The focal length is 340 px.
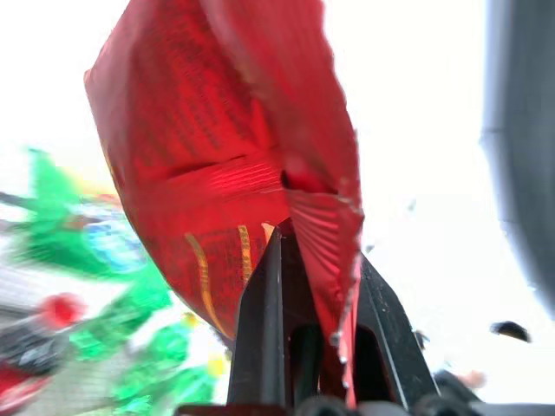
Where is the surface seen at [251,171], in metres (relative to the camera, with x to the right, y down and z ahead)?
(-0.009, -0.013, 0.114)

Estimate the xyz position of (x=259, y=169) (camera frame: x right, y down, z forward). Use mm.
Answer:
(-6, -13, 110)

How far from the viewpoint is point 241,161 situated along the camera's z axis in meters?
0.116

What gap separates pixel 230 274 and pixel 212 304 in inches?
0.88

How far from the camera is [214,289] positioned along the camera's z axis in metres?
0.135

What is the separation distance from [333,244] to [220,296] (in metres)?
0.075

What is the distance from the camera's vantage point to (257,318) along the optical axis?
6.6 cm

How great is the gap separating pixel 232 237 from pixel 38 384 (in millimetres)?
366

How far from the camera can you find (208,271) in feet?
0.463

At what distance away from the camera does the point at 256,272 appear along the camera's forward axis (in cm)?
7.6

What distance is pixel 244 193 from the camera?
0.377 feet

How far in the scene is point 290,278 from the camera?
7.2 centimetres

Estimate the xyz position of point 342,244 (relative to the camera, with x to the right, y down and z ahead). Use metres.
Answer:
(0.013, 0.007, 0.069)

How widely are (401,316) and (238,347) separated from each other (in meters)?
0.033

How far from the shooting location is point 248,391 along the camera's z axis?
6.2 centimetres

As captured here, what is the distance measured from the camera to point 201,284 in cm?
14.5

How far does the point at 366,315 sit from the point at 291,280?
0.64 inches
